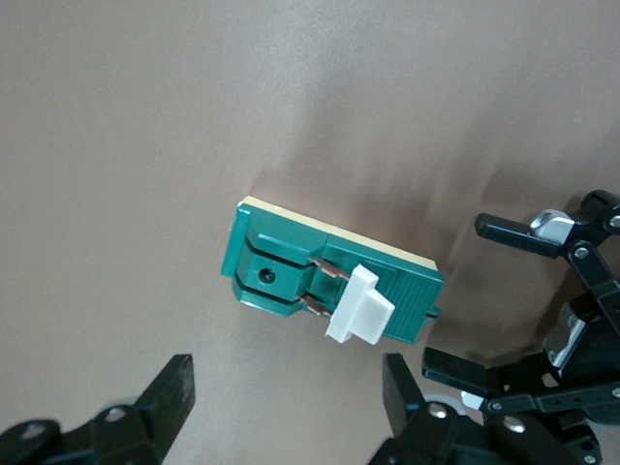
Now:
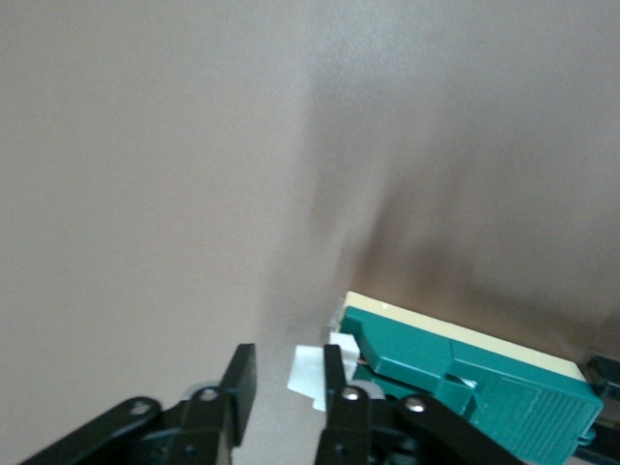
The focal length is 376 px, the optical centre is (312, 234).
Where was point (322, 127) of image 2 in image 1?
[223, 40]
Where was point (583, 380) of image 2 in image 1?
[436, 270]
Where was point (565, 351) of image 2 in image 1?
[427, 251]
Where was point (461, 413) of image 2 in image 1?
[334, 294]
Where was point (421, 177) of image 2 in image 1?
[308, 91]
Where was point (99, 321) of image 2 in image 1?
[15, 230]
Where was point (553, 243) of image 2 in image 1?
[416, 153]
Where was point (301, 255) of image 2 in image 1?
[206, 162]
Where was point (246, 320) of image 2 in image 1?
[157, 226]
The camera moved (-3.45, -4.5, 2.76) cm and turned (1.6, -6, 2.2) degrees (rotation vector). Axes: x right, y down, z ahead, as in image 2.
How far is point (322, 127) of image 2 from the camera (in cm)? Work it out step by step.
Match in image 1: (223, 40)
Lens distortion: small
Without the rotation = (223, 40) rotated by (-1.6, 6, -2.2) degrees = (258, 59)
Disparity in y = 59 − 127 = -68 px
Pixels from centre = 59 − 234 = -175 px
Depth = (focal length × move down − pixels from centre × move ahead) / disparity = (376 × (-4.5) − (-175) × 2.76) / (-68) = (-1692 − (-483)) / (-68) = -1209 / (-68) = 17.8 cm
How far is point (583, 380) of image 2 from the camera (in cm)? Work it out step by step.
Match in image 1: (436, 270)
Lens distortion: small
Without the rotation = (436, 270) rotated by (-1.6, 6, -2.2) degrees = (483, 277)
Disparity in y = 277 − 380 = -103 px
Pixels from centre = 277 − 234 = 43 px
Depth = (focal length × move down − pixels from centre × move ahead) / disparity = (376 × (-4.5) − 43 × 2.76) / (-103) = (-1692 − 118.68) / (-103) = -1810.68 / (-103) = 17.6 cm
